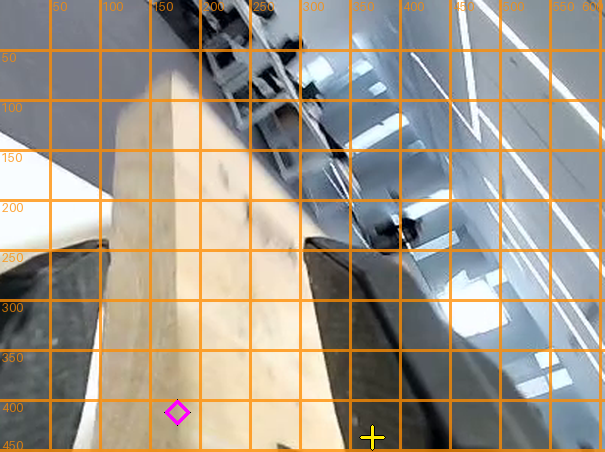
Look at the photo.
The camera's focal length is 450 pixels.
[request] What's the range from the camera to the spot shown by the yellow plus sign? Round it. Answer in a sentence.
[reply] It's 0.06 metres away.
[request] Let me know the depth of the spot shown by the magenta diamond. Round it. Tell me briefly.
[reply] Depth: 0.09 metres.
